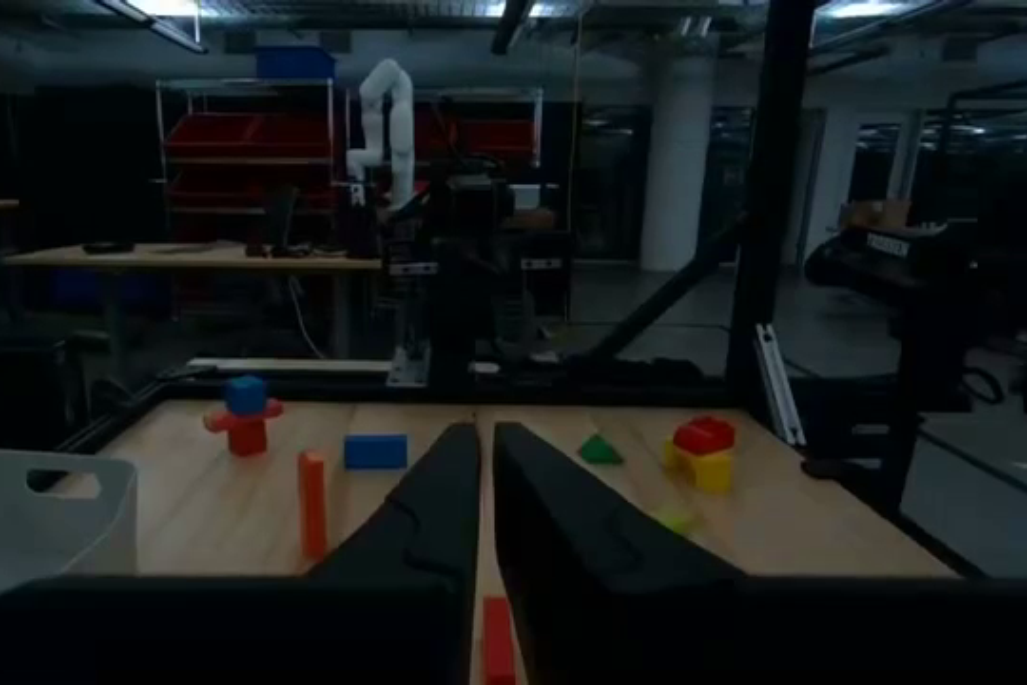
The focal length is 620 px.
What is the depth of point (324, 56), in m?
3.74
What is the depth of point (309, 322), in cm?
346.0
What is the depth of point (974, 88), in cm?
425.2
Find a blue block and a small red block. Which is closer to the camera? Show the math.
Blue block: pixel (373, 450), depth ≈ 60.2 cm
Small red block: pixel (495, 615), depth ≈ 35.3 cm
Comparison: 35.3 < 60.2
Closer to the camera: small red block
